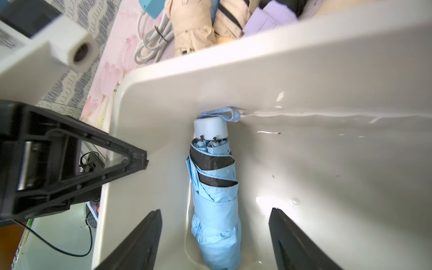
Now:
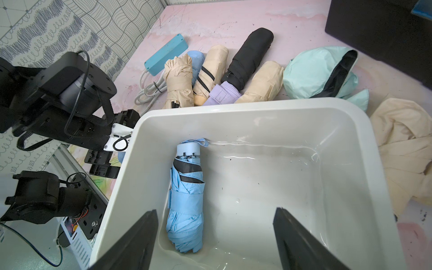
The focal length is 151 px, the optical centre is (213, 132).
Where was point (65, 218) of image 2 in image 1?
[86, 202]
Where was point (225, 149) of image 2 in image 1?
[272, 122]
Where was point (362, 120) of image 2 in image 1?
out of view
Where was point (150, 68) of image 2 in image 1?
[147, 6]
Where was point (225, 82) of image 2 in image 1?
[272, 2]
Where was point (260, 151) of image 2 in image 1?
[337, 125]
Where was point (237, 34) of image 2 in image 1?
out of view
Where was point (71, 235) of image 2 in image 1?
[96, 218]
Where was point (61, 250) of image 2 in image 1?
[91, 232]
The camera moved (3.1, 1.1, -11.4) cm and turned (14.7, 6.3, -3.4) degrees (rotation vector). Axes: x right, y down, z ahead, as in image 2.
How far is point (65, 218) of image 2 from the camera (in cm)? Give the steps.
Same point in image 1: (86, 202)
Lens distortion: small, but non-square pixels can throw off triangulation
Depth by eye ≈ 41.2 cm
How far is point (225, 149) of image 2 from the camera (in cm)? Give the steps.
Same point in image 1: (272, 122)
Lens distortion: small
Corrected for the turn = (272, 122) rotated by (-14.7, -6.3, 3.4) degrees = (254, 164)
Shift in x = 254 - 225 = 29 px
Pixels from centre = 254 - 213 = 41 px
Depth = (focal length × move right - pixels from centre × move ahead) / shift = (151 × 3.1 - 41 × (-11.4)) / 29 = (468.1 - (-467.4)) / 29 = 935.5 / 29 = 32.3 cm
